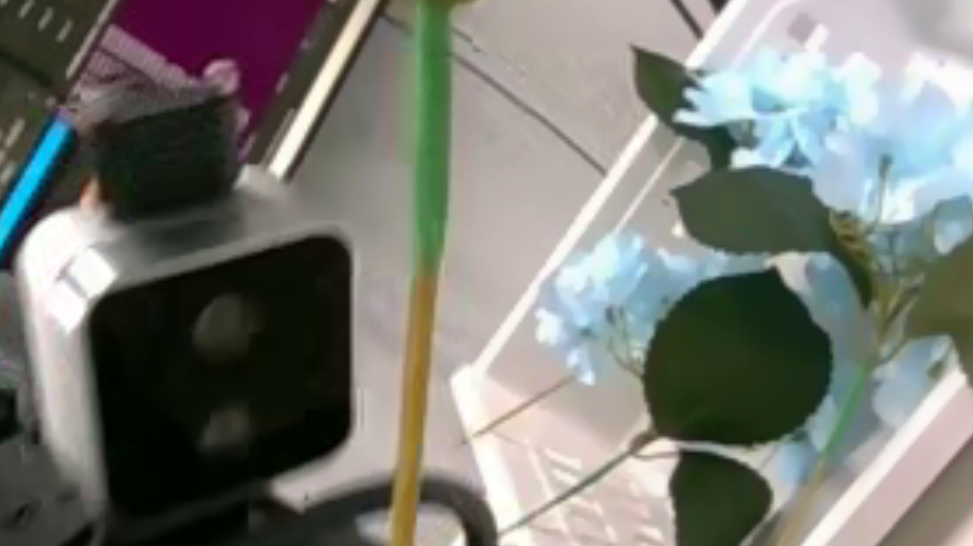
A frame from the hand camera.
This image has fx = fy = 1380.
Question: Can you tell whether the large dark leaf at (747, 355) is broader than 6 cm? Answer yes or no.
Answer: Yes.

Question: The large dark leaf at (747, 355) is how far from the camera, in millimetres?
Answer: Estimated at 640 mm.

